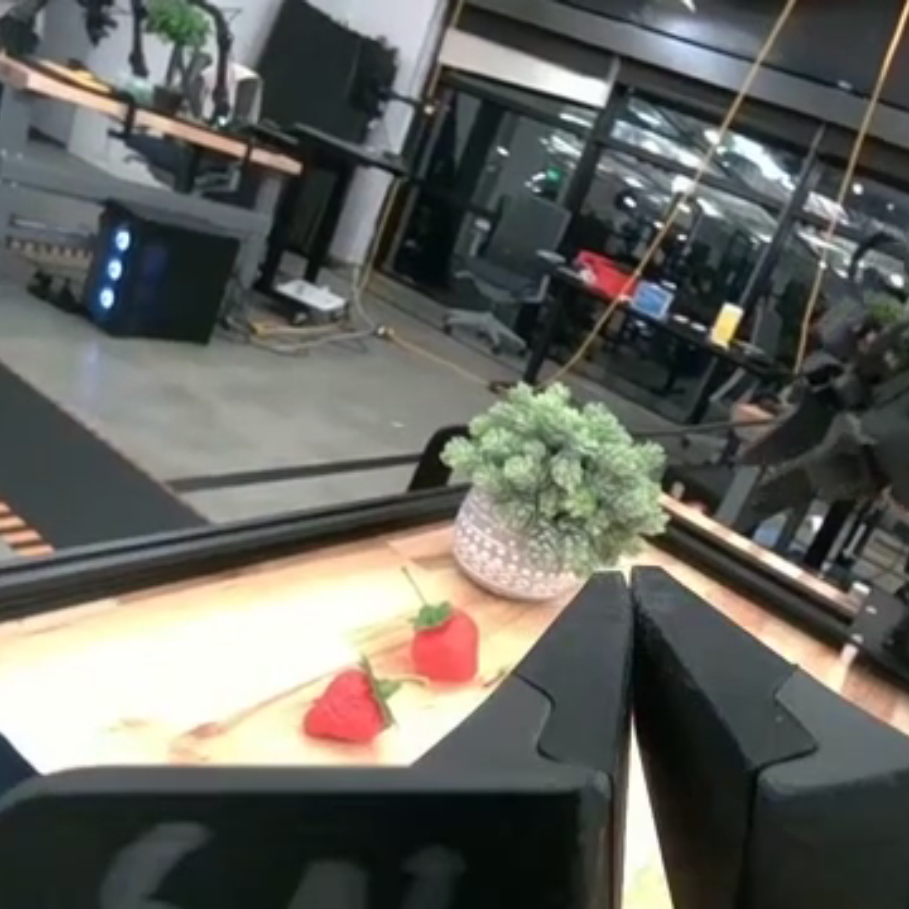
* **forward end effector travel left to the red toy fruit @ column 347, row 718:** 20.4 centimetres
* **Cam-frame fingertip up/down to face the red toy fruit @ column 347, row 718:** down
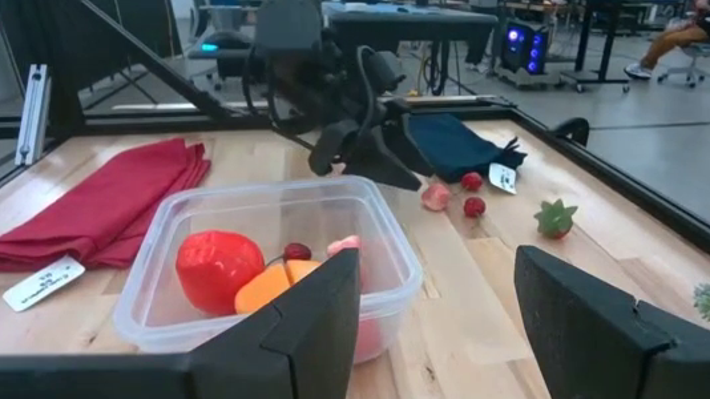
* **forward end effector travel left to the strawberry @ column 473, row 205:** 33.0 centimetres
